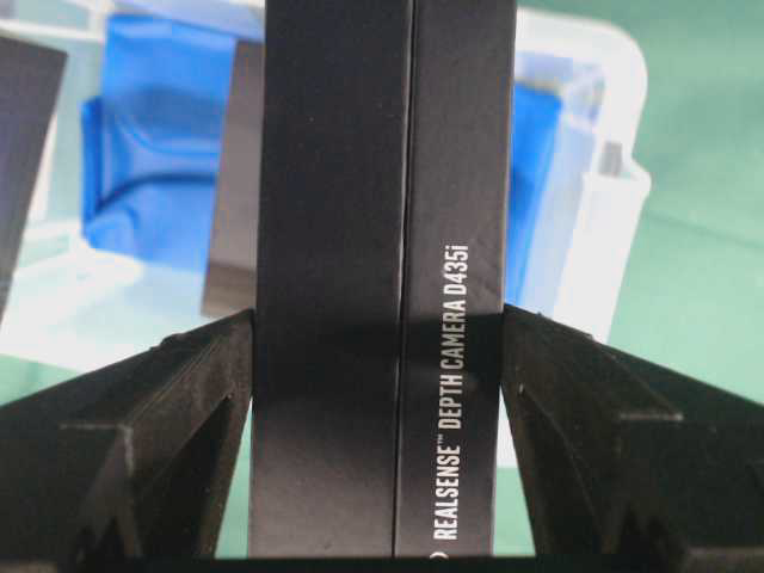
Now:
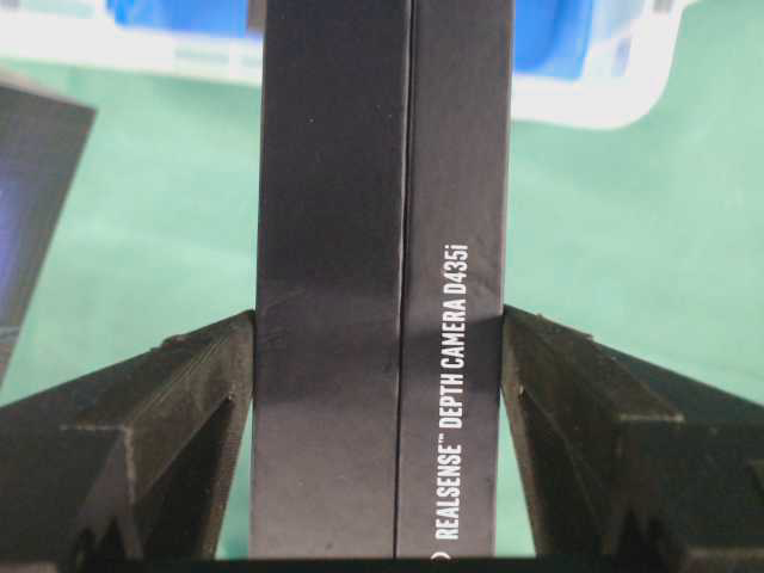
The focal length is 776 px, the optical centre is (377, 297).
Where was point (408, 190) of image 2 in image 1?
moved
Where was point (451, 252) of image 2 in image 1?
moved
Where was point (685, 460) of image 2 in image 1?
on the gripper
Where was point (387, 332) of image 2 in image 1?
moved
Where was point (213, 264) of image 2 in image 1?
hidden
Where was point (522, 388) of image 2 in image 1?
on the gripper
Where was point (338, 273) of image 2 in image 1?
moved
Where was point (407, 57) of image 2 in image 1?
moved
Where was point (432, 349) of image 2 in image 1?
moved
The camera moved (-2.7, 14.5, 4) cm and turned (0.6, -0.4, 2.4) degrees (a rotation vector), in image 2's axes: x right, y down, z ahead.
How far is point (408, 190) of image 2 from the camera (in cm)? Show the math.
Match in image 1: it moved, so can't triangulate
Estimated depth ≈ 13.8 cm
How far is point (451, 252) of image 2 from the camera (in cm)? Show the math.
Match in image 1: it moved, so can't triangulate
Estimated depth ≈ 13.9 cm
